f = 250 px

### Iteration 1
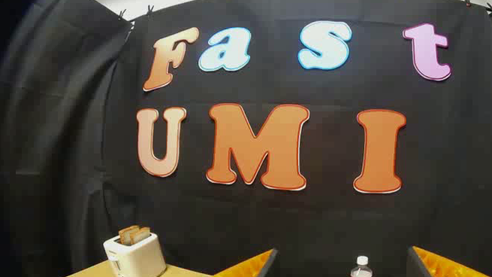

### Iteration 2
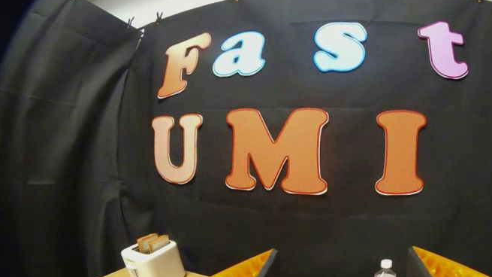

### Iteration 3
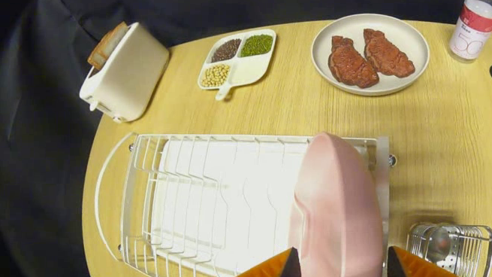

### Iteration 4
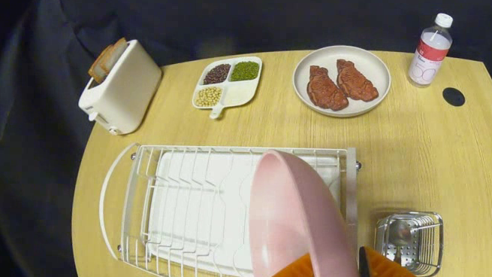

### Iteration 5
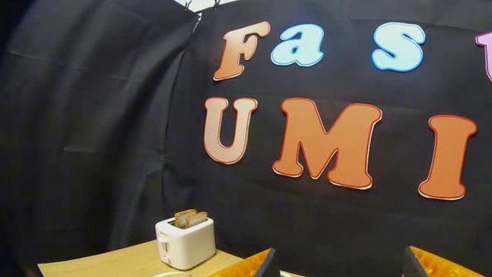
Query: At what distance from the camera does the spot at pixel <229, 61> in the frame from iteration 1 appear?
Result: 918 millimeters
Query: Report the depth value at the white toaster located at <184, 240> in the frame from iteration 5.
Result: 672 millimeters
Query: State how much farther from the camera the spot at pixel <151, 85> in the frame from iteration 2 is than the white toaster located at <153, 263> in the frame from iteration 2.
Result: 537 millimeters
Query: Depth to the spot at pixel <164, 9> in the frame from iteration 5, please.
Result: 1169 millimeters
